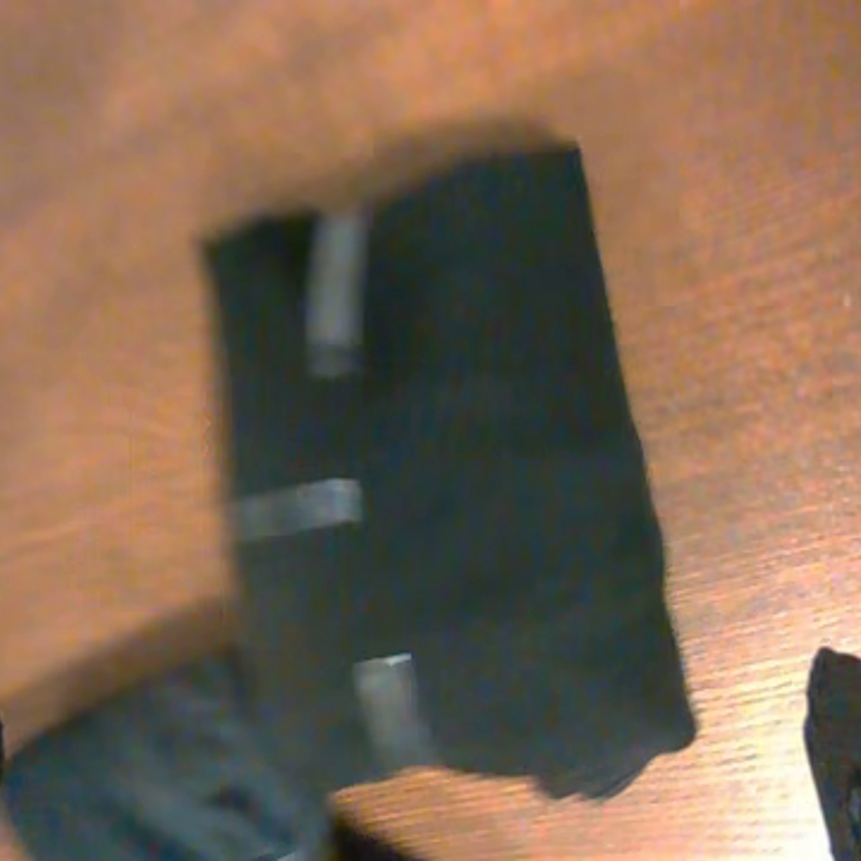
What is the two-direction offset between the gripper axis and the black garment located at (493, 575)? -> Right: 3.3 cm, down: 5.0 cm
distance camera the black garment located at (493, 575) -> Approximately 20.6 cm
